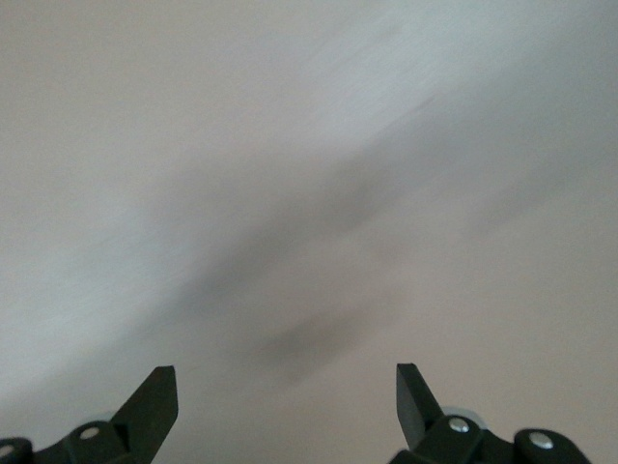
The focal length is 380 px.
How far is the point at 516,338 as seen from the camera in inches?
10.44

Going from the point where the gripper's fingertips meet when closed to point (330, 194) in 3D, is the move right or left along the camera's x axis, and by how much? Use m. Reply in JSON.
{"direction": "right", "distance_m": 0.023}

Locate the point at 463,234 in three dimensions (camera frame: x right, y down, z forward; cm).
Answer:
(10.1, 0.1, 24.7)

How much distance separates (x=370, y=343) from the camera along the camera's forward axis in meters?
0.27

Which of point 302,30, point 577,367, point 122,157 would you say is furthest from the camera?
point 577,367

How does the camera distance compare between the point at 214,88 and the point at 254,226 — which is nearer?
the point at 214,88

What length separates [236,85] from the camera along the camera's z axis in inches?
9.01

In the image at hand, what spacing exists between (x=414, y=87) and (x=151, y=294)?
0.22m

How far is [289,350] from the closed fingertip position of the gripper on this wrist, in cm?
11.3

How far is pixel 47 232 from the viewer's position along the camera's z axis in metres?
0.26

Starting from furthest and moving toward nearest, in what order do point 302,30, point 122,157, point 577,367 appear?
point 577,367, point 122,157, point 302,30

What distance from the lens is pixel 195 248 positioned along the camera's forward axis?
256mm

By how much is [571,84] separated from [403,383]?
8.23 inches

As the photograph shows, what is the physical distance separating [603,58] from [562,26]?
0.03 meters

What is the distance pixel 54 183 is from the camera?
0.812 ft

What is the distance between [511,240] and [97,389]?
0.32 metres

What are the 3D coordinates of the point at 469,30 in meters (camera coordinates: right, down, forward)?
(0.093, -0.119, 0.217)

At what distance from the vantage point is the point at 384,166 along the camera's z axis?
0.781 ft

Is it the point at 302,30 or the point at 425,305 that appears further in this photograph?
the point at 425,305

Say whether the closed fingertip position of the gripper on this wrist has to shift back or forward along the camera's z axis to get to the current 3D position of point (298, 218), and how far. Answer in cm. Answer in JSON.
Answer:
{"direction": "forward", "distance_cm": 8.5}

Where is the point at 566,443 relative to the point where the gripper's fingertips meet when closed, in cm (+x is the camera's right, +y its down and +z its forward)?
(7.5, -0.7, -7.0)

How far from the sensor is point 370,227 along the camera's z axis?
24.8 cm

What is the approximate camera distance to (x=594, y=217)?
0.24m

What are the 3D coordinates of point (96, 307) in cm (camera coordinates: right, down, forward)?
(-15.7, 5.4, 27.0)

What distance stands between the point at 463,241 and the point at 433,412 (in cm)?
15.8

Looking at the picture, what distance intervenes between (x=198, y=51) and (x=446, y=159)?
0.17m
